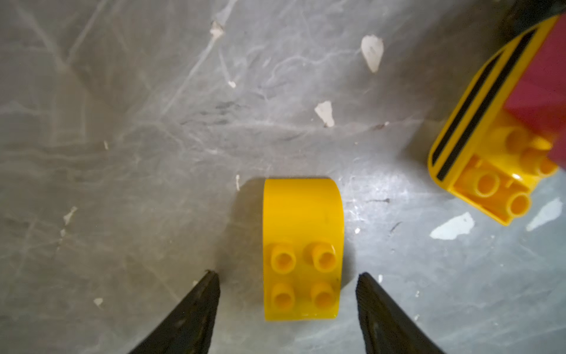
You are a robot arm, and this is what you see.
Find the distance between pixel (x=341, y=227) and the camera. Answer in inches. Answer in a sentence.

Pixel (x=341, y=227) lies at roughly 2.9 inches from the camera.

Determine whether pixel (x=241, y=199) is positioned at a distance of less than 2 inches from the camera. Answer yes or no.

no

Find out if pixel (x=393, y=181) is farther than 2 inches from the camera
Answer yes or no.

yes

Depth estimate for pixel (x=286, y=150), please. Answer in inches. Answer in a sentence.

In this image, the depth of pixel (x=286, y=150) is roughly 3.5 inches.

